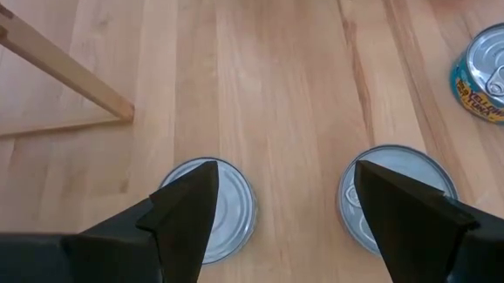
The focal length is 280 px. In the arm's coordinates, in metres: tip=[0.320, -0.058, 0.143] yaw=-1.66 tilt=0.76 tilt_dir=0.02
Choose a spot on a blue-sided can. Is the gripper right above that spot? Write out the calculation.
Blue-sided can: pixel (493, 77)
Going straight down, the gripper lands at: (291, 218)
Offset right in the picture: about 0.173 m
Offset up in the picture: about 0.105 m
Picture right, in the arm's axes = (cos(yaw), sin(yaw)) = (cos(-1.66), sin(-1.66)) = (-0.089, -0.996)
Picture up, in the arm's axes = (-sin(yaw), cos(yaw)) = (0.996, -0.089)
Move = offset right * picture right + offset up * picture up = 0.173 * (-0.089, -0.996) + 0.105 * (0.996, -0.089) = (0.089, -0.182) m
New position = tip + move = (0.320, -0.058) + (0.089, -0.182) = (0.409, -0.240) m
Distance to move = sqrt(0.089^2 + (-0.182)^2) = 0.203 m
Lined up (within 0.02 m)? 0.203 >= 0.02, so no
